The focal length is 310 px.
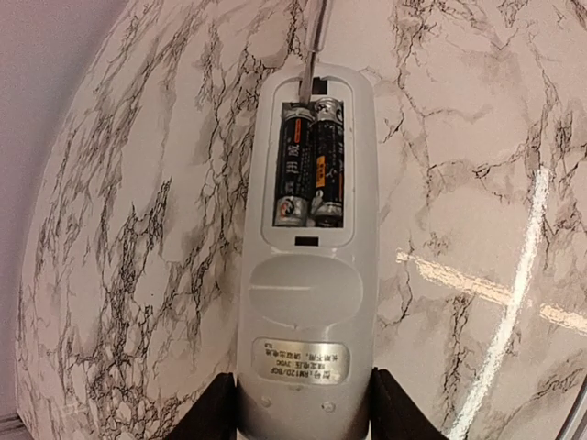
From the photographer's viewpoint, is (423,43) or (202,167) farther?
(202,167)

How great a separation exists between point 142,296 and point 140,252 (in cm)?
4.3

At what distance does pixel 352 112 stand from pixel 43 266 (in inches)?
19.00

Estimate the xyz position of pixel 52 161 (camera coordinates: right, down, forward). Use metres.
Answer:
(-0.398, -0.105, 0.384)

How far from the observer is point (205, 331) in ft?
0.779

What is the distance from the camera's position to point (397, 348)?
0.188m

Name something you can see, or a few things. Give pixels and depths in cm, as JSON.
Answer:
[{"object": "remote control", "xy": [307, 303], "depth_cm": 8.5}]

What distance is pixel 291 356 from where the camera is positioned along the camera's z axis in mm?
81

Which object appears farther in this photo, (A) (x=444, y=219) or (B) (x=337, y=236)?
(A) (x=444, y=219)

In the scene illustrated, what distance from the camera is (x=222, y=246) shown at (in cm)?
24.4

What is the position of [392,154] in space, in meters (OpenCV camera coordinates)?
(0.066, -0.051, 0.209)

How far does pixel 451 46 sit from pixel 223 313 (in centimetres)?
28.7

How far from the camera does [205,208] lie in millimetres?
255

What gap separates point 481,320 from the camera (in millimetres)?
172

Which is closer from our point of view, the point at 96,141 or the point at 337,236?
the point at 337,236

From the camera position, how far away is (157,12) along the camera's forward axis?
0.352m

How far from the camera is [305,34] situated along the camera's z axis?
0.823 feet

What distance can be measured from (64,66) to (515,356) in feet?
2.265
